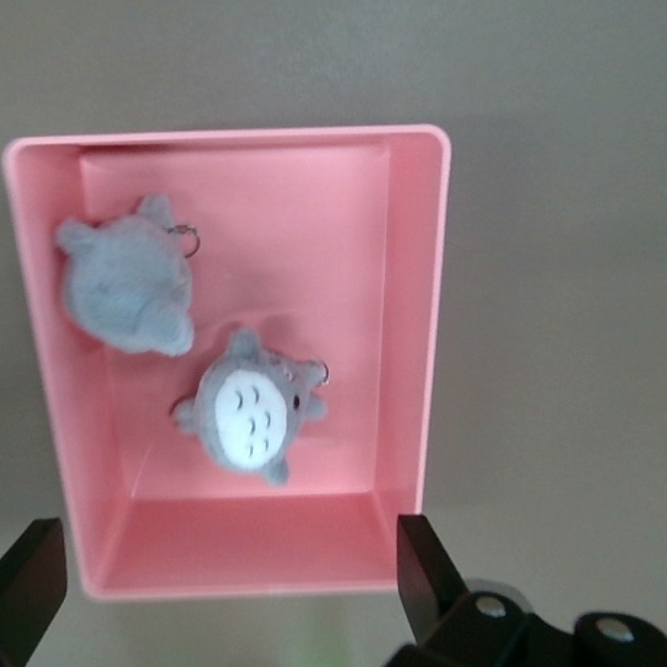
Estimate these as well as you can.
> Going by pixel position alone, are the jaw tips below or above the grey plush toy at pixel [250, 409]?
below
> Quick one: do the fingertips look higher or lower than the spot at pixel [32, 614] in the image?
higher
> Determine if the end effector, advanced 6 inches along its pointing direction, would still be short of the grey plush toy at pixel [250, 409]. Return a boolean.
true
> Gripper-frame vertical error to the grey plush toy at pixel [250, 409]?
1.1 inches down
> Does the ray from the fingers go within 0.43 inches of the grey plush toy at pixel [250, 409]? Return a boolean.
false
